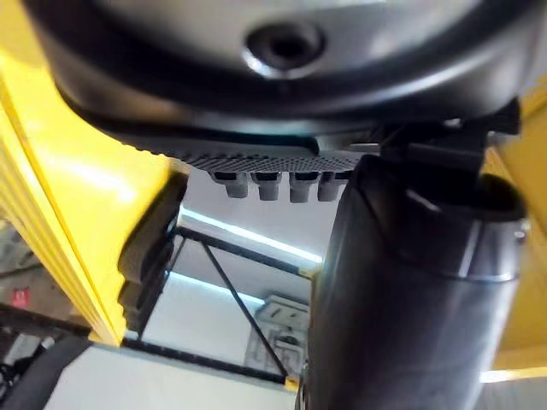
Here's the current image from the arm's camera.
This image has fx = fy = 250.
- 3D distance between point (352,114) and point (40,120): 25 cm
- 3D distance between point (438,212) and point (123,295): 64 cm
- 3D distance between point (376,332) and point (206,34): 6 cm
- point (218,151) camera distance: 6 cm
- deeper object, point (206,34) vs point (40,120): point (40,120)
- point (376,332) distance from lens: 6 cm
